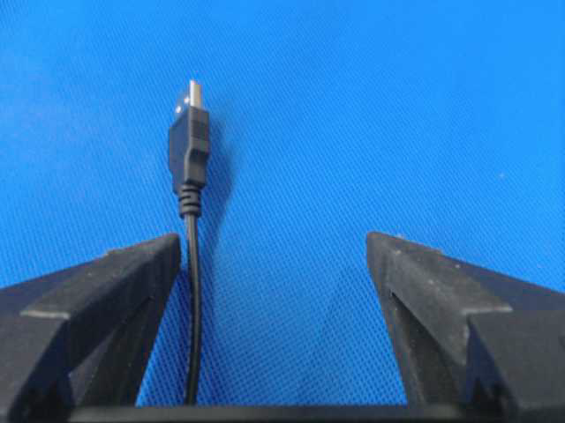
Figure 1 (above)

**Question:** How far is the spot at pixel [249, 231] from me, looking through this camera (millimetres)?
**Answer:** 175 millimeters.

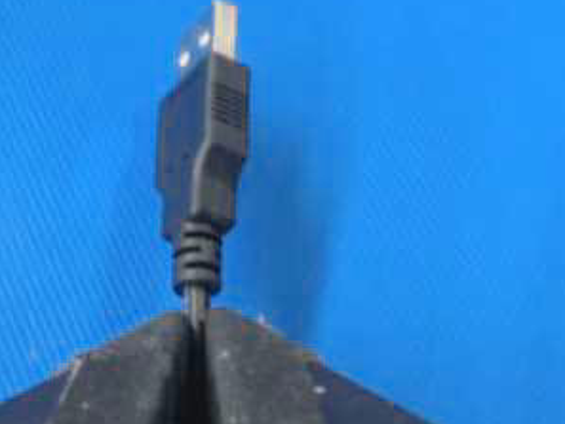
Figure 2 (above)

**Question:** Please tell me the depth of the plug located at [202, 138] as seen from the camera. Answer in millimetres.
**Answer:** 151 millimeters.

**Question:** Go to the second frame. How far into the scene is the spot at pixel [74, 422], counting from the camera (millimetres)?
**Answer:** 110 millimeters.

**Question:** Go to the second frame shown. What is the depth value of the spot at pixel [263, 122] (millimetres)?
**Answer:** 200 millimeters.

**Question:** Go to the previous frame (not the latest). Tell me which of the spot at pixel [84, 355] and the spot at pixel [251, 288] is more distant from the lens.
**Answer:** The spot at pixel [251, 288].

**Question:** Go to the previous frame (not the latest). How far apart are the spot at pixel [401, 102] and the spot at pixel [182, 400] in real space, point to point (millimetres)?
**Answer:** 123 millimeters.

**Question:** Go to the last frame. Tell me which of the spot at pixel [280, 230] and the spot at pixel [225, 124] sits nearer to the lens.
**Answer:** The spot at pixel [225, 124].

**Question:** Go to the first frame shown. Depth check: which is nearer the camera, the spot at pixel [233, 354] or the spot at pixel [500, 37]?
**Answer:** The spot at pixel [233, 354].

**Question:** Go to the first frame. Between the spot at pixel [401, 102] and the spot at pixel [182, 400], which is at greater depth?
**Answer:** The spot at pixel [401, 102].

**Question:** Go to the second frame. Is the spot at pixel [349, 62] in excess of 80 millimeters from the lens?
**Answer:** Yep.

